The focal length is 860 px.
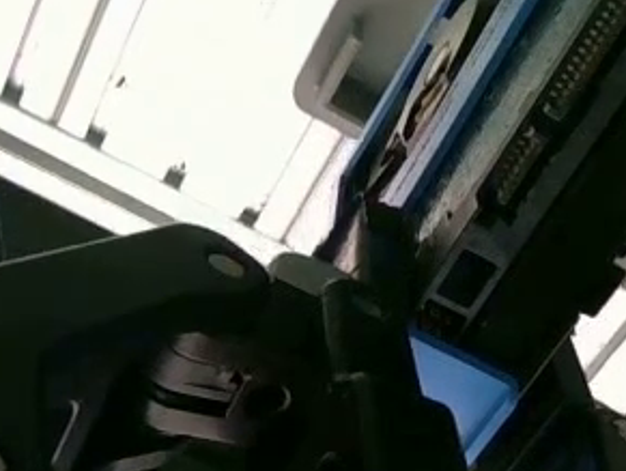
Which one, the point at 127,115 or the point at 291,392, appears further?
the point at 127,115

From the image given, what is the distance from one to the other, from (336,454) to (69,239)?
4.362 ft

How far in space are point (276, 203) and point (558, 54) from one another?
31.2cm

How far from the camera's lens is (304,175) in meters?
0.419

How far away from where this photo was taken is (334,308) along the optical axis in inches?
4.40

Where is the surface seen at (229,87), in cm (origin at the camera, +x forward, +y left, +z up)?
(40.5, 3.7, 6.6)

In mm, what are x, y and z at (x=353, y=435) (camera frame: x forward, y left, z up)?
(85, -4, -20)

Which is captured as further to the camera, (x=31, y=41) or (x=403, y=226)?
(x=31, y=41)

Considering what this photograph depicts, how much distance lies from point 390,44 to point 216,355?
296 mm

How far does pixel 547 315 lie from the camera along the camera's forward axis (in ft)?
0.402

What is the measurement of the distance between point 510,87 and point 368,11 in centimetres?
25.7

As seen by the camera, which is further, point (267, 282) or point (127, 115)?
point (127, 115)

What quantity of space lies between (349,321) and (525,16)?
0.208 ft

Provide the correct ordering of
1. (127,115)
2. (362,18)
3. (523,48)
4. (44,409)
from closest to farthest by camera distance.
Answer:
(44,409), (523,48), (362,18), (127,115)

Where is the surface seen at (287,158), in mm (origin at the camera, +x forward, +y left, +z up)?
(417, 11, 36)

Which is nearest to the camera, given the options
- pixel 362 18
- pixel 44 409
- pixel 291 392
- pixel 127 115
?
pixel 44 409

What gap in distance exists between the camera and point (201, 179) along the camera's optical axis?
1.392 feet

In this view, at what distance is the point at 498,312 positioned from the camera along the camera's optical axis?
12.4 cm

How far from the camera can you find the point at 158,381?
10.4 centimetres

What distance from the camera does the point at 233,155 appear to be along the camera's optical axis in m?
0.418

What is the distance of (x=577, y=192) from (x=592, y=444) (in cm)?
3.5

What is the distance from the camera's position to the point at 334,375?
0.325 feet

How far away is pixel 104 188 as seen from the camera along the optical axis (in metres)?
0.430
